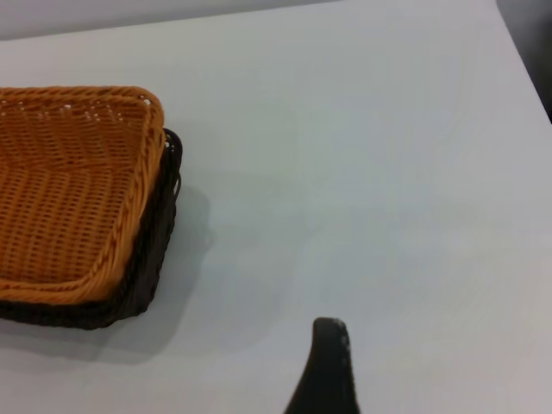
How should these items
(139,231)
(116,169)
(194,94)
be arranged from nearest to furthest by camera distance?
(139,231) < (116,169) < (194,94)

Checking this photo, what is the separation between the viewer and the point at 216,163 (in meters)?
0.597

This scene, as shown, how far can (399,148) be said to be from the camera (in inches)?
22.91

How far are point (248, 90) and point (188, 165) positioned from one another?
0.129 meters

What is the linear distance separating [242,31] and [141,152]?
13.57 inches

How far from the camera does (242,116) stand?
0.629 metres

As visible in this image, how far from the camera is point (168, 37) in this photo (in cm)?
71.6

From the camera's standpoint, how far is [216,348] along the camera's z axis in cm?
48.6

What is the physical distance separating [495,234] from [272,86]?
12.25 inches

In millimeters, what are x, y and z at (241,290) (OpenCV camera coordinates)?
(-29, 77, 514)

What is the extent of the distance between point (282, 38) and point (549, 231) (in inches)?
15.70

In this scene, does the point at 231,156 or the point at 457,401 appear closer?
the point at 457,401

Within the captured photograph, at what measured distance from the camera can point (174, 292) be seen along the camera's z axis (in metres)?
0.520

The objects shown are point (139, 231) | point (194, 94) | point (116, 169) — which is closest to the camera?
point (139, 231)

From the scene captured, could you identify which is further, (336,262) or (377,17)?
(377,17)

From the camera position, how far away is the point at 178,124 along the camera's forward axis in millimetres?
633

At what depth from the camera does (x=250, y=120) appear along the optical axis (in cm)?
62.6

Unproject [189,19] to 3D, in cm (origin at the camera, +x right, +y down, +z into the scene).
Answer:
(-11.4, -26.7, 73.4)

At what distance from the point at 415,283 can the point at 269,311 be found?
14.1 cm

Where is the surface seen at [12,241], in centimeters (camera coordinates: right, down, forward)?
(-25.1, 2.9, 51.4)

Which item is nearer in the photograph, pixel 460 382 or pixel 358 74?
pixel 460 382

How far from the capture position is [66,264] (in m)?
0.492

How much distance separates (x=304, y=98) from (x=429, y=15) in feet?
0.691
